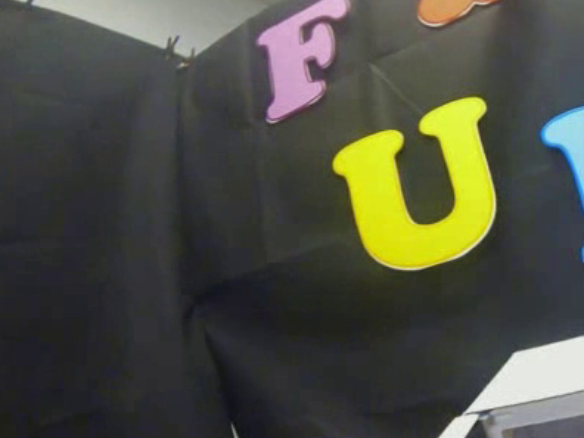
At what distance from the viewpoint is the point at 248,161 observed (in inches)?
44.62

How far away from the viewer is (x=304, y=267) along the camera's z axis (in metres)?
0.958

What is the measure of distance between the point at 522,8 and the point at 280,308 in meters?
0.818

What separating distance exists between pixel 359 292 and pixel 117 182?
60.1 centimetres

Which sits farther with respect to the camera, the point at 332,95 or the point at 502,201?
the point at 332,95

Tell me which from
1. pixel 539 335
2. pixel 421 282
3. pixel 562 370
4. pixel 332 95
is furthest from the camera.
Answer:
pixel 332 95

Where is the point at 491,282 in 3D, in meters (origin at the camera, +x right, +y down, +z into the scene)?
(0.330, 0.121, 0.746)

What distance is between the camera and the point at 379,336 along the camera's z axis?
85.1 cm

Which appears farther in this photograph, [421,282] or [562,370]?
[421,282]

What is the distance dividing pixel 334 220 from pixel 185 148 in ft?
1.649

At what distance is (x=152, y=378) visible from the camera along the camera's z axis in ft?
2.950

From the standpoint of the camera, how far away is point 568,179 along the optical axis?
0.682 meters

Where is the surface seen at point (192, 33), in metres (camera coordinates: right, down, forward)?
(-0.522, -0.889, 1.935)

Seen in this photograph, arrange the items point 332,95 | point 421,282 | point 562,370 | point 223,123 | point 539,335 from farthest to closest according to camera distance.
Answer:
point 223,123 → point 332,95 → point 421,282 → point 539,335 → point 562,370

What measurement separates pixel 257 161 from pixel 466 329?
633mm

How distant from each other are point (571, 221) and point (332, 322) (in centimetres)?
48.9

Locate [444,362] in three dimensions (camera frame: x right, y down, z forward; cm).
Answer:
(25.4, 28.5, 77.2)

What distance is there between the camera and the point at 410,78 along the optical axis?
910mm

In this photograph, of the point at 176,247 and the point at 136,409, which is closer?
the point at 136,409

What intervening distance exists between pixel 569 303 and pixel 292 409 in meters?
0.598

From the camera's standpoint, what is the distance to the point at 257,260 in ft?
3.385

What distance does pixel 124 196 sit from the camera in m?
1.028

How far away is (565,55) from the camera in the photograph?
70.4 cm
